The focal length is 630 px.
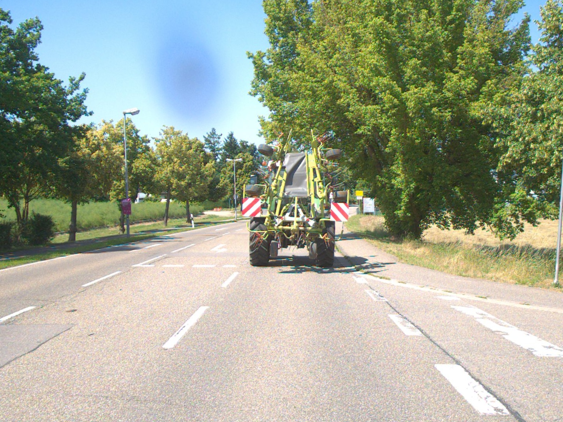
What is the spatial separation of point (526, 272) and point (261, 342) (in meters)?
9.30

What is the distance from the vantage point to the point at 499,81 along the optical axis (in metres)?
26.3

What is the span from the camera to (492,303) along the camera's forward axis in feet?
35.7

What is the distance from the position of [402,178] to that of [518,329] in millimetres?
17995

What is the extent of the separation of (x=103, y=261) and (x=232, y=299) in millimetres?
8745

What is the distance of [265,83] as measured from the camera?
31299 mm

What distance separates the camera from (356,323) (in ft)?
27.3

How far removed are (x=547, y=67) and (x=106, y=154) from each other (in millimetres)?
26114

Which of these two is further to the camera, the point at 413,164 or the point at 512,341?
the point at 413,164

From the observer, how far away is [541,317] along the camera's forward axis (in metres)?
9.52

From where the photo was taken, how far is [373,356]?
651cm

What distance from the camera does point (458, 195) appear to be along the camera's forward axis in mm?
26986

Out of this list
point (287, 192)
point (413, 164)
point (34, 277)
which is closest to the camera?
point (34, 277)

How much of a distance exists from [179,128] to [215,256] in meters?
41.1

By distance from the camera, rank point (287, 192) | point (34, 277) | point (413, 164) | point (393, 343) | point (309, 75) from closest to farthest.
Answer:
point (393, 343)
point (34, 277)
point (287, 192)
point (413, 164)
point (309, 75)

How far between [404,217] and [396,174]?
2080 millimetres

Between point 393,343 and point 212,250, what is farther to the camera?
point 212,250

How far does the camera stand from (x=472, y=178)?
27.3 m

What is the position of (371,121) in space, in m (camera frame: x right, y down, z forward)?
(3.39, -3.21, 23.59)

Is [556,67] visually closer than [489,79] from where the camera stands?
Yes

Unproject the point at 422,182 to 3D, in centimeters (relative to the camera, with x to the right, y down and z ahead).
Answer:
(595, -115, 2650)

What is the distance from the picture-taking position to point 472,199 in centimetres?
3205

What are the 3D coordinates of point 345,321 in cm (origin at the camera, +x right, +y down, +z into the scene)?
(87, 142, 850)
